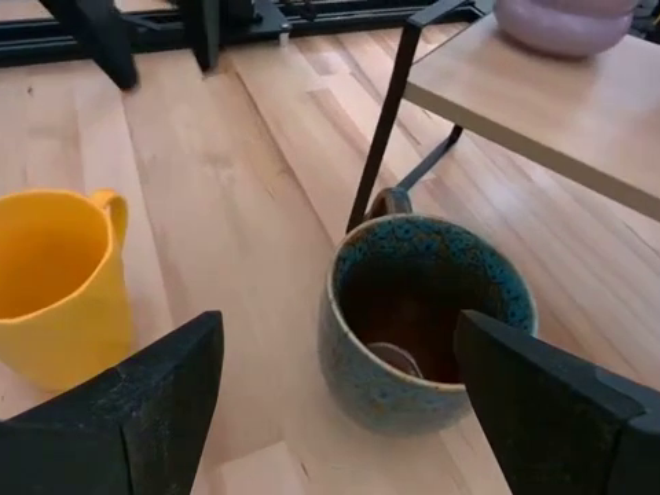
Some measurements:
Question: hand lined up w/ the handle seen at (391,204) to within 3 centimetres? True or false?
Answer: False.

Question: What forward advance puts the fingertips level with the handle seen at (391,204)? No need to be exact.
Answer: About 17 centimetres, forward only.

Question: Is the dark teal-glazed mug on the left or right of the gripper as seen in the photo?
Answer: Right.

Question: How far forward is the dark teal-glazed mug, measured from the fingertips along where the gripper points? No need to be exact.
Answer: Looks like 15 centimetres.

